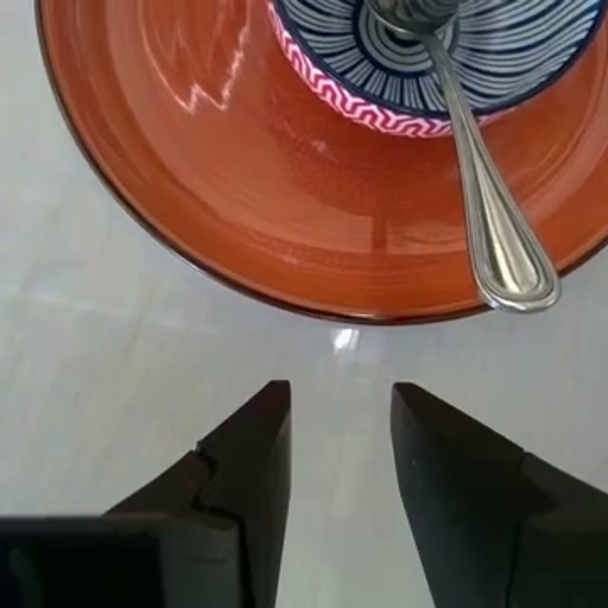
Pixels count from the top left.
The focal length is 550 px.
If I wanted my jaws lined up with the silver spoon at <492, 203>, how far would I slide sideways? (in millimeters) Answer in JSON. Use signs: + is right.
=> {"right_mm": 41}
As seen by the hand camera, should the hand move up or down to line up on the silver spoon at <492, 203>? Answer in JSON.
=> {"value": "up"}
